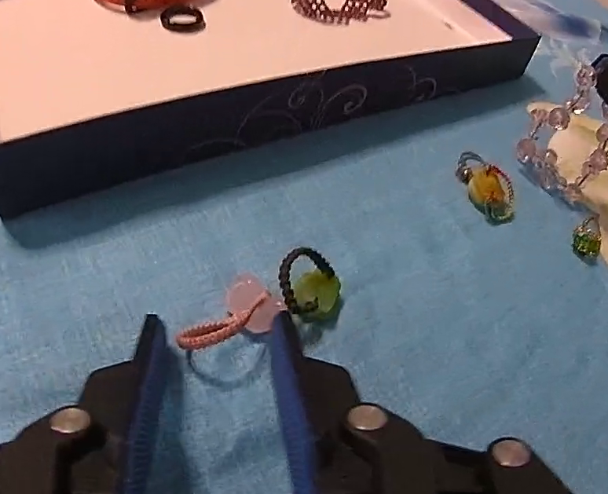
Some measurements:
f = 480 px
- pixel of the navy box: column 258, row 123
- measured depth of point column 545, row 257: 7.3 in
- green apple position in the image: not in view
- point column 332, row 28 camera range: 9.9 in
